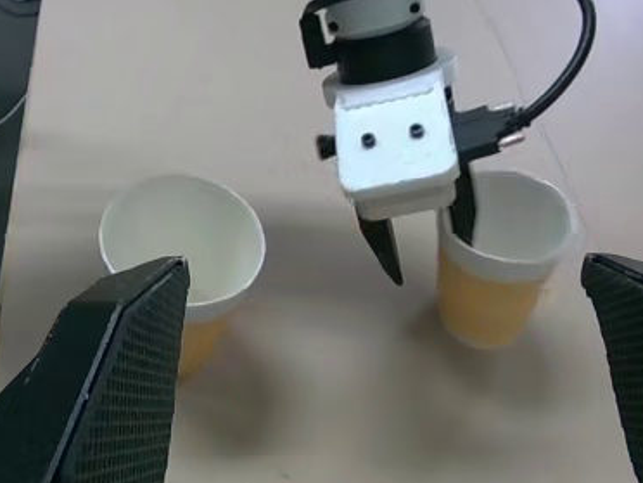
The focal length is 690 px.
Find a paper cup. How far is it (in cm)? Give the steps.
Position in the image: (194, 218)
Edge pixels: (143, 182), (230, 314)
Span in the image = sqrt((230 - 143)^2 + (314 - 182)^2) = 158 px
Physical span: about 7.2 cm
Distance from the camera = focal length * physical span / span in the image = 690 * 7.2 / 158 = 31.4 cm
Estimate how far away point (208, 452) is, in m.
0.33
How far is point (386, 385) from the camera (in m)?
0.38
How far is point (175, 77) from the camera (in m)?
0.48
